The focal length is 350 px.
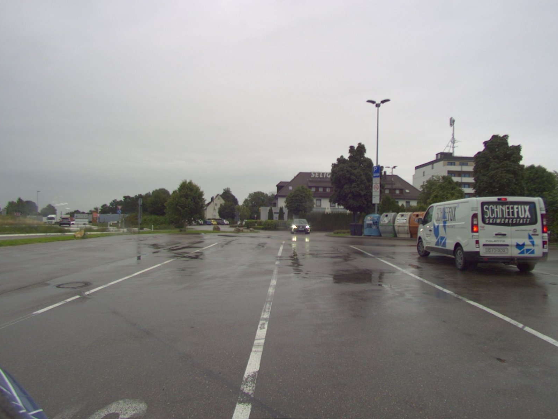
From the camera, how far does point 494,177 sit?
22637 mm

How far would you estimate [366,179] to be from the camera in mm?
28271

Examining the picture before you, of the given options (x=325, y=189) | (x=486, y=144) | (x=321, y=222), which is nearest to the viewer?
(x=486, y=144)

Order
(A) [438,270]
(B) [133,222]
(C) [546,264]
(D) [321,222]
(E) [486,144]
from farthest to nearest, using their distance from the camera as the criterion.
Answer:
(B) [133,222] → (D) [321,222] → (E) [486,144] → (A) [438,270] → (C) [546,264]

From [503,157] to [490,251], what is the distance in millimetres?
18310

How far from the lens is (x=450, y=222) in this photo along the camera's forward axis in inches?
409

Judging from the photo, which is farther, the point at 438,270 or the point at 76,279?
the point at 438,270

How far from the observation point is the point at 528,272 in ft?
27.9

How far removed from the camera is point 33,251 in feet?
45.9

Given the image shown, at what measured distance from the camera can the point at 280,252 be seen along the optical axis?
14.6m

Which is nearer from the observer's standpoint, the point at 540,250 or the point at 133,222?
the point at 540,250

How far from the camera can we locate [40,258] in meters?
11.8

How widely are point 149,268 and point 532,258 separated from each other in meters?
9.64

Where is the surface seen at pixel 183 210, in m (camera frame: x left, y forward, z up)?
(10.15, 36.99, -0.12)

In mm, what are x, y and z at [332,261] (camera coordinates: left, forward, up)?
(-1748, 11412, -1661)

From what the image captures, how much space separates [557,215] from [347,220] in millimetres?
44719

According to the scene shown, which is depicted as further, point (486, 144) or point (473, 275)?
point (486, 144)

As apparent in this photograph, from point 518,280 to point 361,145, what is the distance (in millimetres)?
24153

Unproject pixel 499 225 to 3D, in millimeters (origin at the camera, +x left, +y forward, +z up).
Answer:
(-5300, 8305, -368)

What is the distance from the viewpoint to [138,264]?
1074cm

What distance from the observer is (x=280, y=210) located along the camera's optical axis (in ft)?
223

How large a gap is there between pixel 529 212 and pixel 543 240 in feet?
2.29

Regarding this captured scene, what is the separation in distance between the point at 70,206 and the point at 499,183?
53.2 m
